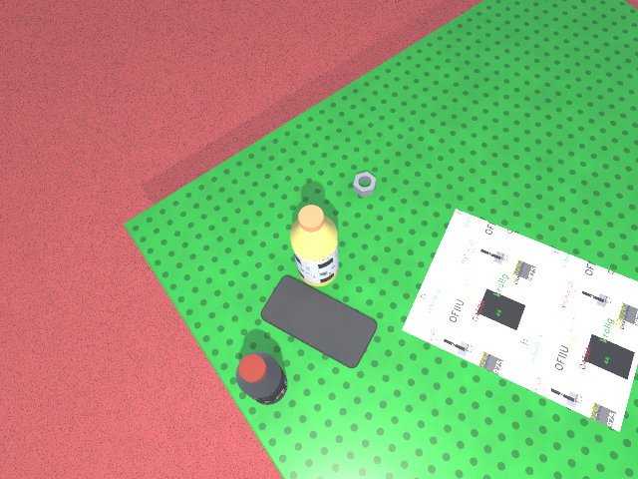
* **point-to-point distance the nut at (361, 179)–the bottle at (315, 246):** 22 centimeters
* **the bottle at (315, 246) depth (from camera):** 63 centimeters
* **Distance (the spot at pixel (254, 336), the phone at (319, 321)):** 9 centimeters
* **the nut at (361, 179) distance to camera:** 80 centimeters
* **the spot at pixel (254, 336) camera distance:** 72 centimeters
